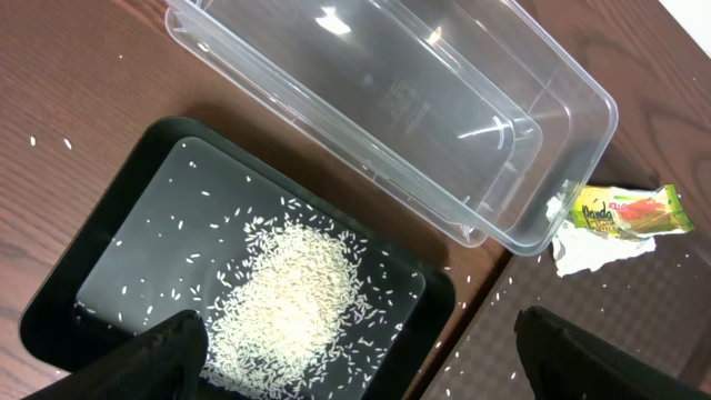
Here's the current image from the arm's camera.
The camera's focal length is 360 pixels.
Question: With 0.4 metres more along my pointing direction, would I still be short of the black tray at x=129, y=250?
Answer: no

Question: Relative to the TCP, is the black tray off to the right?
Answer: no

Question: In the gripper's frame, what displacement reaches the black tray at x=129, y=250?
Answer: left by 0.173 metres; down by 0.082 metres; forward by 0.156 metres

